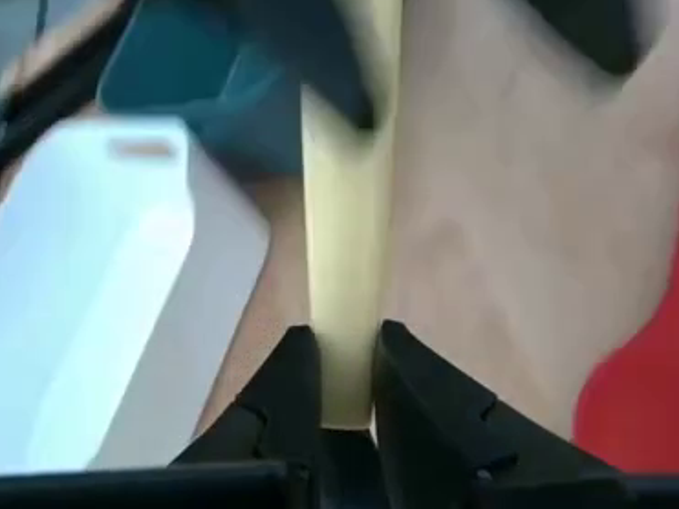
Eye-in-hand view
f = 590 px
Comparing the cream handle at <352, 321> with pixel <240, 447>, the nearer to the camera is pixel <240, 447>.
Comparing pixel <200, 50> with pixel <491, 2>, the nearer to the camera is pixel <491, 2>.
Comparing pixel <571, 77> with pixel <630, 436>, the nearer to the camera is pixel <630, 436>.
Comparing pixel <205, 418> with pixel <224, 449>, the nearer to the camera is pixel <224, 449>.
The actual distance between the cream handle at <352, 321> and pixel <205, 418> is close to 21.2 cm.
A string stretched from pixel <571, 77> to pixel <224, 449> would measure 26.5 cm.
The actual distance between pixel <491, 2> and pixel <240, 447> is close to 31.7 cm.
